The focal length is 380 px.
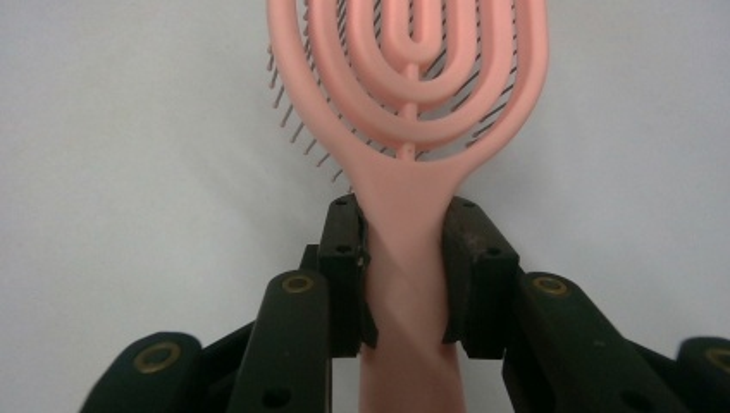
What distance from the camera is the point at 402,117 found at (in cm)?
8.8

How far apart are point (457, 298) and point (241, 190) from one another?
0.09 m

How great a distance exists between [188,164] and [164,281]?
0.140 ft

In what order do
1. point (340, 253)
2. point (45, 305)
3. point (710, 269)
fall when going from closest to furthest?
point (340, 253)
point (45, 305)
point (710, 269)

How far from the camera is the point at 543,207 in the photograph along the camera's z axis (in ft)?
0.48

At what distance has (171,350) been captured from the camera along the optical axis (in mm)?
58

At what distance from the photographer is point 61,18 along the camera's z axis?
0.15 metres

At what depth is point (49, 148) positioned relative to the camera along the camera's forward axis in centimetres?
13.5

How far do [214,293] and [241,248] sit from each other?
0.02 meters

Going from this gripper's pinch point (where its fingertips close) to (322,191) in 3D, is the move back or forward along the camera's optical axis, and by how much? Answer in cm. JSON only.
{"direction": "forward", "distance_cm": 2.7}

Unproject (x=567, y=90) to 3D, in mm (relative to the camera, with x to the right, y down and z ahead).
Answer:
(88, -50, 161)

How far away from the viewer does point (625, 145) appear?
0.513ft

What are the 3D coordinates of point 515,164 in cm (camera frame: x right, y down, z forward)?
(6.0, -1.7, 15.0)

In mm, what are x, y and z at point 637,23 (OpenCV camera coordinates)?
(129, -86, 176)

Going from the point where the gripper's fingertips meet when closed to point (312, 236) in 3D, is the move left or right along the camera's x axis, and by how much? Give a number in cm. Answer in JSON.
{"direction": "left", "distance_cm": 2.7}

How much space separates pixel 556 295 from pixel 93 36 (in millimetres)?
185

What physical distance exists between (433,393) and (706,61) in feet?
0.67

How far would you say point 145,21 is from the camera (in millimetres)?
153

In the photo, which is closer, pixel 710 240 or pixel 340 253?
pixel 340 253

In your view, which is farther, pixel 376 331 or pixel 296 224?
pixel 296 224

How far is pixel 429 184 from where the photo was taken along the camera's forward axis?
3.32 inches

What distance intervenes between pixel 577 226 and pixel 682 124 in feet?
0.24

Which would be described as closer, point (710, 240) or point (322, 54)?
point (322, 54)

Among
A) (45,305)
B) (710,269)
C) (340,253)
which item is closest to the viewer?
(340,253)

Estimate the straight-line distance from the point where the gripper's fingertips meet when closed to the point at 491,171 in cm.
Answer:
5.8

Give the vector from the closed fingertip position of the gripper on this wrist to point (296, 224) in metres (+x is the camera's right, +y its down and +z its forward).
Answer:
(-0.033, 0.000, 0.023)

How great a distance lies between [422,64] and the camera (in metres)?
0.09
